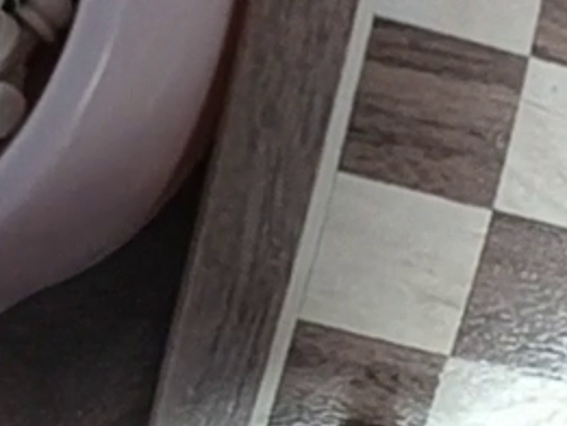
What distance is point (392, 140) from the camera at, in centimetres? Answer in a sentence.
The estimated depth of point (392, 140) from the camera is 13.5 centimetres.
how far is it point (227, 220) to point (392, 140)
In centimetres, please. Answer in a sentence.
As the crow flies, point (227, 220) to point (392, 140) is 3.4 centimetres.
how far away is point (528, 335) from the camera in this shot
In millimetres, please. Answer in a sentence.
The estimated depth of point (528, 335) from the camera is 138 millimetres.
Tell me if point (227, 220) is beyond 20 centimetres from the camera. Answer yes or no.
no
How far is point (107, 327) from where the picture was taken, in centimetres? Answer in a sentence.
Along the camera's viewing axis, point (107, 327) is 16.9 centimetres out.
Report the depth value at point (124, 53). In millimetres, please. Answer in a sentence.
The estimated depth of point (124, 53) from the camera is 115 millimetres.
